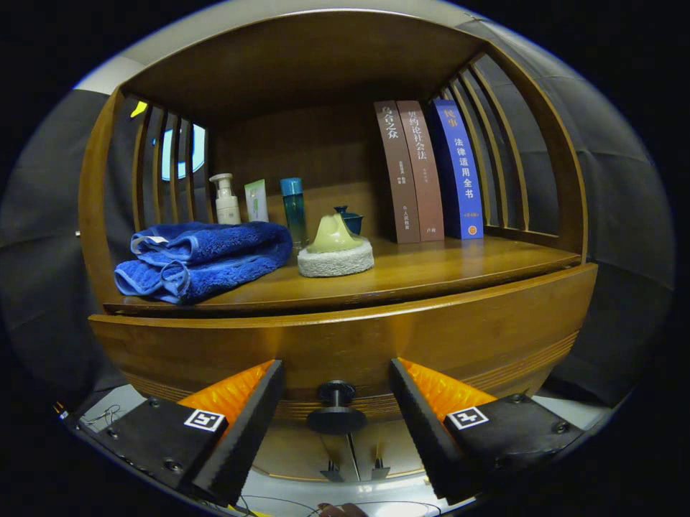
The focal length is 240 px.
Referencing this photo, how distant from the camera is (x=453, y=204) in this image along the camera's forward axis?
31.6cm

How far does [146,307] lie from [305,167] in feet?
1.39

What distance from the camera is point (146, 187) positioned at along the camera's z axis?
25.0cm

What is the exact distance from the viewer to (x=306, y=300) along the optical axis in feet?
0.50

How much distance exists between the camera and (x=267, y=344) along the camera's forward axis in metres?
0.12

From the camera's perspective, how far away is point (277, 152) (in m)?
0.46

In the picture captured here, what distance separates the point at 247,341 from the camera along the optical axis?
124 millimetres

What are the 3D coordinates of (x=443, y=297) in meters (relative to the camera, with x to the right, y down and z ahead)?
(0.061, 0.027, 0.135)

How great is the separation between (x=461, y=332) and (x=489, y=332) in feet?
0.08

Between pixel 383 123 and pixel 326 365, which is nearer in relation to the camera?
pixel 326 365

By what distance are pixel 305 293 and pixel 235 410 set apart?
10.5cm

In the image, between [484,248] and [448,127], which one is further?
[448,127]

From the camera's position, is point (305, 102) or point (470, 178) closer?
point (470, 178)

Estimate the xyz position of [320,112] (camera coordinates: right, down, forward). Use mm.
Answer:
(-53, -385, 436)

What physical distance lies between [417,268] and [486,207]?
0.25 m

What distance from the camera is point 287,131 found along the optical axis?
445 mm

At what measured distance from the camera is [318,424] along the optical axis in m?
0.10

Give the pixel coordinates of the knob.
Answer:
[336, 409]
